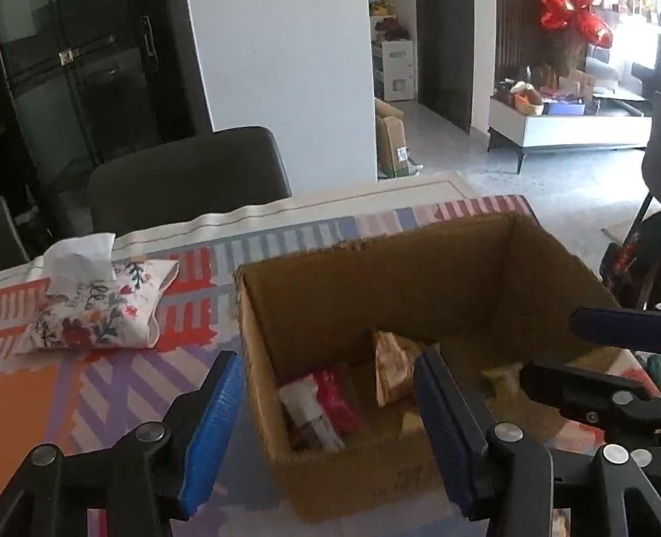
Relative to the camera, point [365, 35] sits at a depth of 114.3 centimetres.
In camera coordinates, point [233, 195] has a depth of 63.8 centimetres.
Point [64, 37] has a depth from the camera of 93.4 centimetres.
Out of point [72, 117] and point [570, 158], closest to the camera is point [72, 117].
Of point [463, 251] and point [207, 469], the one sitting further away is point [463, 251].
